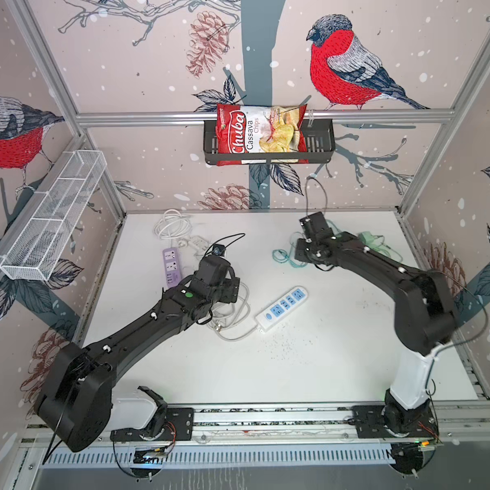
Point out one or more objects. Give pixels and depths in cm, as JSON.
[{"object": "red cassava chips bag", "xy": [240, 128], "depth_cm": 90.9}, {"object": "white coiled charger cable", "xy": [177, 225], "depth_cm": 119.5}]
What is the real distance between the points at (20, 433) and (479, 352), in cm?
126.2
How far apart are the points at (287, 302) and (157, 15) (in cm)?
89.3
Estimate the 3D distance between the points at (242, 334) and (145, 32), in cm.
90.4
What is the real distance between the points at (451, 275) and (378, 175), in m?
0.444
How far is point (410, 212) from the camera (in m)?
1.263
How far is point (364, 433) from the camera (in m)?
0.724
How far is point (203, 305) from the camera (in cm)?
61.4
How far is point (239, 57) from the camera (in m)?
0.865
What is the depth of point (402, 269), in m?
0.561
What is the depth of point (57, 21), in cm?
78.0
